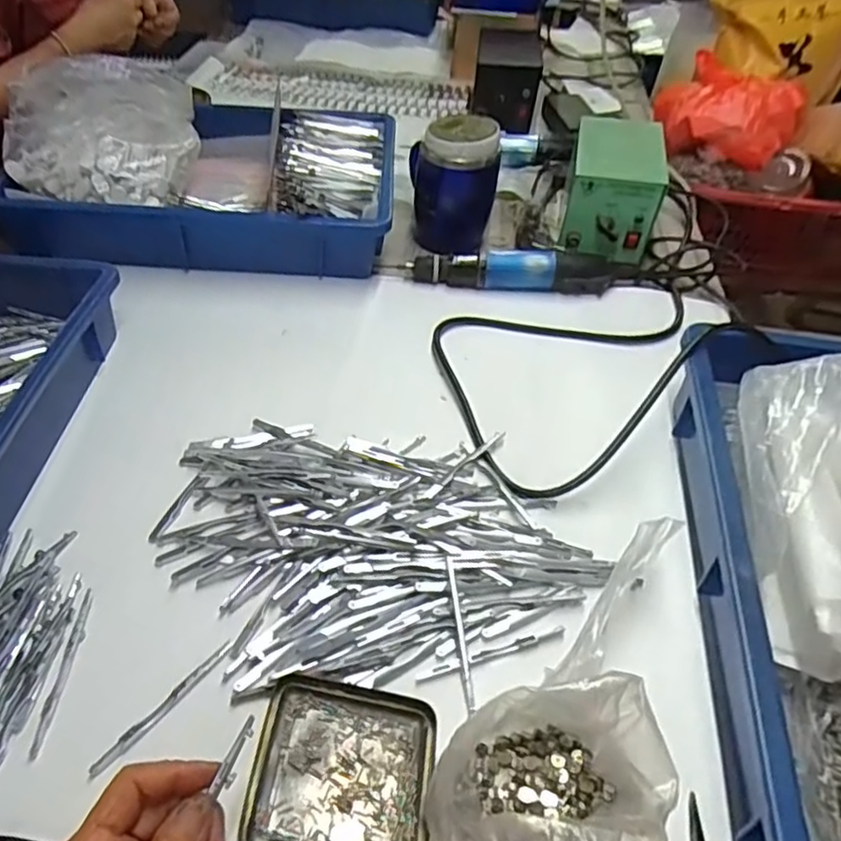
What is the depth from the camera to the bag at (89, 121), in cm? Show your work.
Edge pixels: (2, 141), (200, 141)
Actual size across the line of sight ≈ 21.6 cm
Size in pixels = 200 - 2 = 198 px
Focal length ≈ 650 px
Distance = focal length * actual size / size in pixels = 650 * 21.6 / 198 = 70.9 cm
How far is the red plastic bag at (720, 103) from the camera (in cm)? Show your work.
Edge pixels: (658, 92), (792, 139)
Actual size across the line of sight ≈ 18.4 cm
Size in pixels = sqrt((792 - 658)^2 + (139 - 92)^2) = 142 px
Distance = focal length * actual size / size in pixels = 650 * 18.4 / 142 = 84.2 cm
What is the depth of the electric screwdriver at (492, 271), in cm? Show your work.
Edge pixels: (376, 265), (641, 275)
Actual size across the line of sight ≈ 27.6 cm
Size in pixels = sqrt((641 - 376)^2 + (275 - 265)^2) = 265 px
Distance = focal length * actual size / size in pixels = 650 * 27.6 / 265 = 67.7 cm
